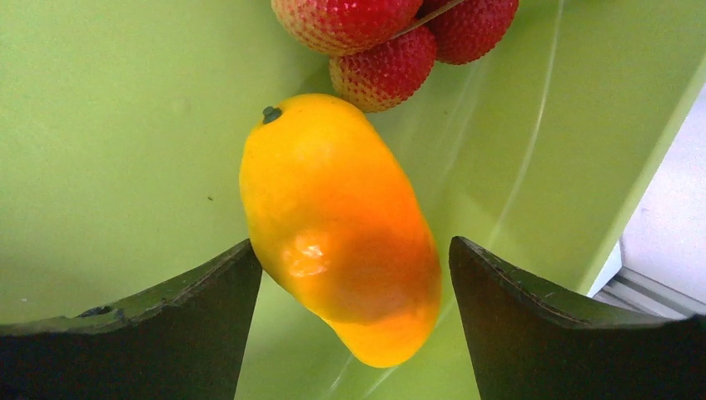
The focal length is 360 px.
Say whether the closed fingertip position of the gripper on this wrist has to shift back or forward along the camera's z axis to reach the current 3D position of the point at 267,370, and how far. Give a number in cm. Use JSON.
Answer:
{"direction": "forward", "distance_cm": 2.5}

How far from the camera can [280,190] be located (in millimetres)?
102

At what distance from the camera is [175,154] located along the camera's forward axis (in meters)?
0.125

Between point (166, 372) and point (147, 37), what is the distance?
97mm

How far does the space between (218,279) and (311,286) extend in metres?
0.028

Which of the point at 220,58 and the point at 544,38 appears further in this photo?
the point at 544,38

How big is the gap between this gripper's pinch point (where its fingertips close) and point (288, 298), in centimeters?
4.5

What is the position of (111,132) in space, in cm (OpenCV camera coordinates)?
(-7.8, -2.2, 11.4)

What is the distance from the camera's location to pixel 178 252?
0.137 metres

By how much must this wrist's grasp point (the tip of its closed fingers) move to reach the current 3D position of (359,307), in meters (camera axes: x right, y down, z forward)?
(0.002, 0.018, -0.031)

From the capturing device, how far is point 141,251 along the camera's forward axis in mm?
130

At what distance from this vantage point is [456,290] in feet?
0.448

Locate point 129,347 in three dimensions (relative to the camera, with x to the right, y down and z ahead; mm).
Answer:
(-39, 25, 61)

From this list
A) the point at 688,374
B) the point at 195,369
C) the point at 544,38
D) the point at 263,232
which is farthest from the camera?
the point at 544,38

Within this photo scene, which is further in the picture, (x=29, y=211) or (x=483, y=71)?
(x=483, y=71)

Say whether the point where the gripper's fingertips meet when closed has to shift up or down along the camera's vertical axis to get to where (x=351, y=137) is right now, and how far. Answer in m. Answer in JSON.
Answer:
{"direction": "up", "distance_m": 0.036}

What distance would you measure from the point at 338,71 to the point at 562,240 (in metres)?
0.106

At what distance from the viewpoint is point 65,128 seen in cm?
10.8

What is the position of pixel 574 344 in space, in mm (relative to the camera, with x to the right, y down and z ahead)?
(39, 25, 63)

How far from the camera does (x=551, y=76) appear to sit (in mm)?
149

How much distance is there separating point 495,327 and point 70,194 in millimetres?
137

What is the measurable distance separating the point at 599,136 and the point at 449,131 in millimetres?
60

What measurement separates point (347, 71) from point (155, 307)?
0.284 ft

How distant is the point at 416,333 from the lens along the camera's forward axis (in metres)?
0.134

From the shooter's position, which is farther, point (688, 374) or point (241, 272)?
point (241, 272)

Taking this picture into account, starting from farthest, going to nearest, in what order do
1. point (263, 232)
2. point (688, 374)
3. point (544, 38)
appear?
point (544, 38), point (263, 232), point (688, 374)

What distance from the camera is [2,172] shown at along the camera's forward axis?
0.105 meters
